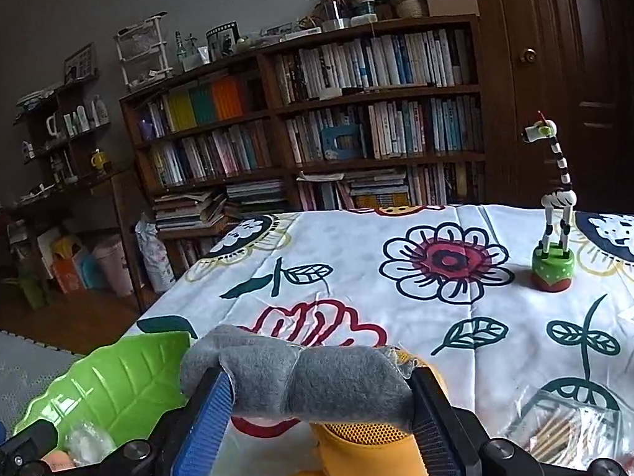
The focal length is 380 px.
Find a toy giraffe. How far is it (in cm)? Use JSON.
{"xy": [551, 267], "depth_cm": 31.2}
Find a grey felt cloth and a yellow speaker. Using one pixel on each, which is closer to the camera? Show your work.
Grey felt cloth: pixel (282, 379), depth ≈ 11.4 cm
Yellow speaker: pixel (372, 463), depth ≈ 15.7 cm
Compare the depths: 11.4 < 15.7
Answer: grey felt cloth
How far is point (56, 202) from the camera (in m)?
1.712
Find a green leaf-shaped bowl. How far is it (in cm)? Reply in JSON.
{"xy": [124, 385], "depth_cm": 31.4}
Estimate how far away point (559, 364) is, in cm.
25.0
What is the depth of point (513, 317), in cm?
30.5
